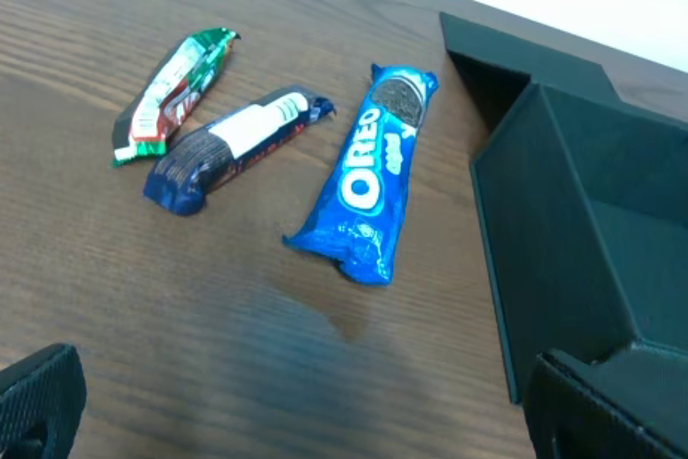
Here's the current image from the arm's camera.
### Would denying that the blue Oreo packet at pixel column 349, row 233 is to the right of the green packet at pixel column 151, row 119 be a mistake?
yes

### If you average the pixel positions of the blue Oreo packet at pixel column 349, row 233 and the green packet at pixel column 151, row 119, is the result to the right or left of the green packet at pixel column 151, row 119?
right

### Which of the green packet at pixel column 151, row 119 or the blue Oreo packet at pixel column 349, row 233 survives longer if the picture is cropped downward from its top?
the blue Oreo packet

### If the photo were flipped upside down, which of the blue Oreo packet at pixel column 349, row 233 or the green packet at pixel column 151, row 119 would end up nearer the top edge?
the blue Oreo packet

